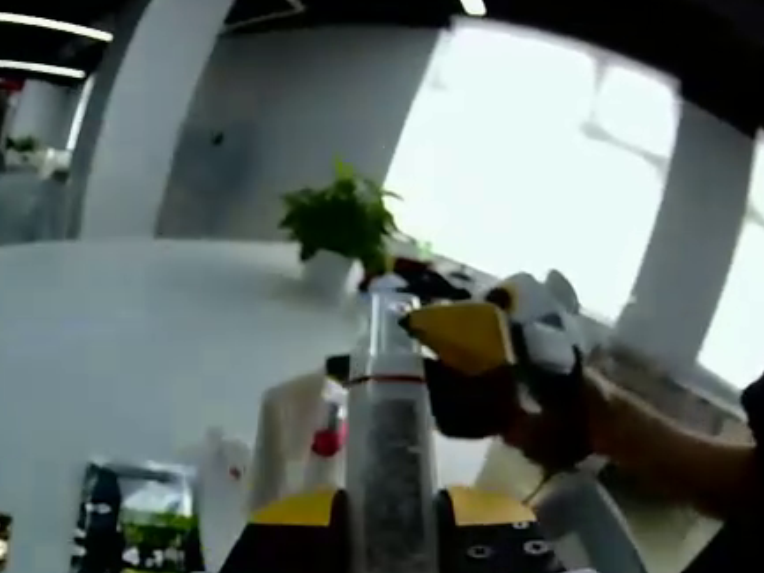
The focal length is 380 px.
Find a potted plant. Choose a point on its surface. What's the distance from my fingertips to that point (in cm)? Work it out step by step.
Where the fingertips would meet: pixel (371, 472), depth ≈ 12.4 cm
Potted plant: pixel (339, 221), depth ≈ 96.7 cm
Ahead = object depth - fingertip depth = 96.7 - 12.4 = 84.3 cm
Right of the fingertips ≈ -10.1 cm
Down from the fingertips ≈ -33.6 cm
Total distance = sqrt(ahead^2 + right^2 + down^2) = sqrt(84.3^2 + (-10.1)^2 + (-33.6)^2) = 91.3 cm
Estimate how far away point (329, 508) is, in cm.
9.3
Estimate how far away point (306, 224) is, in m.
0.98
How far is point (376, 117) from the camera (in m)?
2.25
